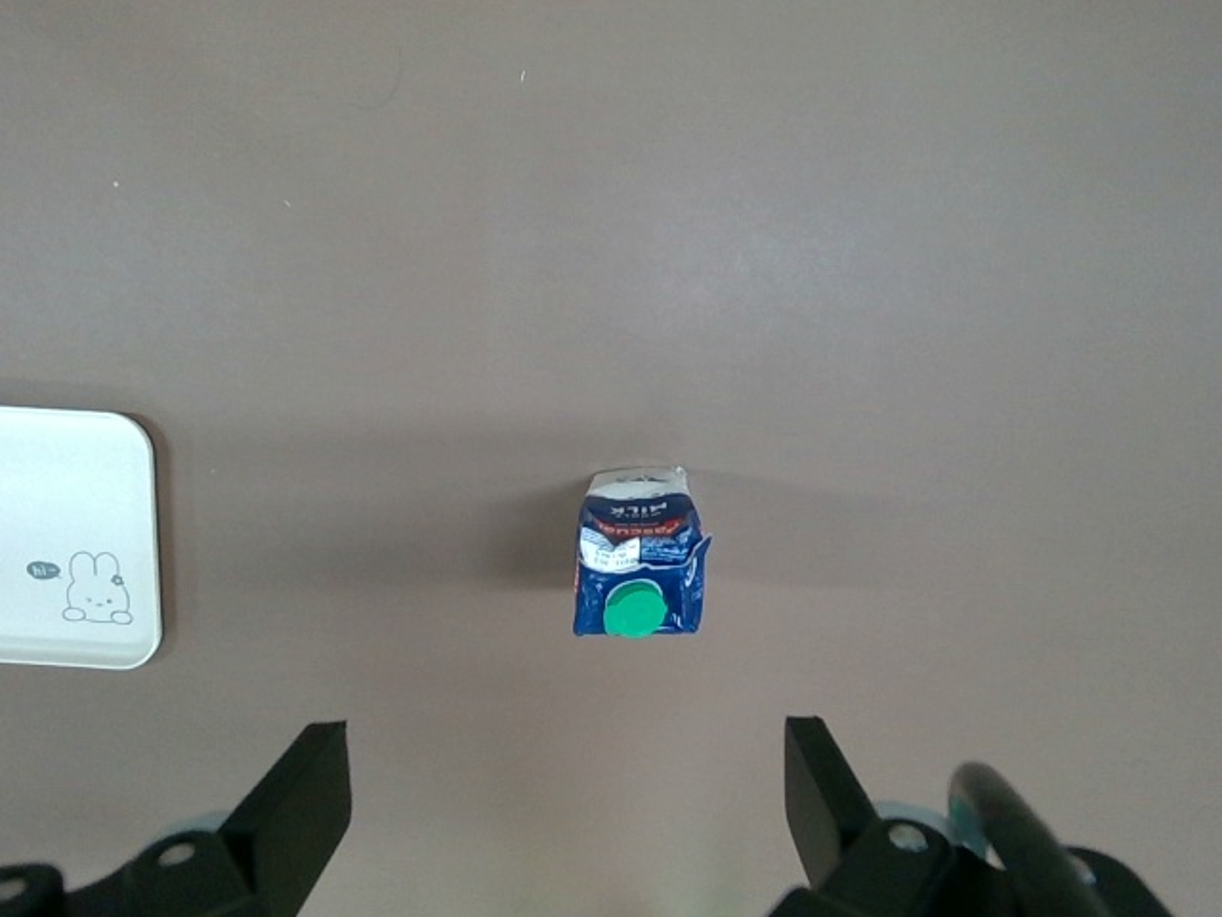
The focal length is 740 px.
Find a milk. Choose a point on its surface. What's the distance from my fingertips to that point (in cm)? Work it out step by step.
Where the fingertips would meet: pixel (567, 730), depth ≈ 16.4 cm
Milk: pixel (646, 574), depth ≈ 40.4 cm
Forward = object depth - fingertip depth = 40.4 - 16.4 = 24.0 cm
Right of the fingertips ≈ 2.7 cm
Down from the fingertips ≈ 0.2 cm
Straight-line distance = √(forward² + right² + down²) = √(24.0² + 2.7² + 0.2²) = 24.2 cm
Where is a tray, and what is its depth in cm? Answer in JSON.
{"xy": [67, 545], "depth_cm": 61.0}
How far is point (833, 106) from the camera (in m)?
0.538
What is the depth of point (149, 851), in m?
0.103
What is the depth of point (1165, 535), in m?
0.584
